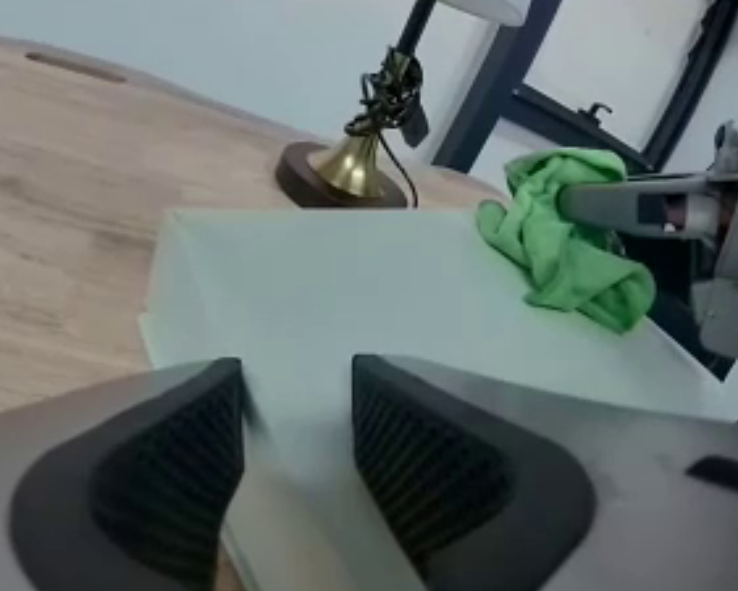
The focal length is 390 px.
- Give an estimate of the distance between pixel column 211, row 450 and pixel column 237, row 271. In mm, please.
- about 61 millimetres
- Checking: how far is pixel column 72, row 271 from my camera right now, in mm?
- about 165 millimetres
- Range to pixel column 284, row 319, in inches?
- about 5.4 inches
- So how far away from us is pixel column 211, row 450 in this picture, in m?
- about 0.103 metres
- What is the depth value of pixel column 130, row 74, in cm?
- about 36.5 centimetres
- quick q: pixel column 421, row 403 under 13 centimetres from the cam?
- yes
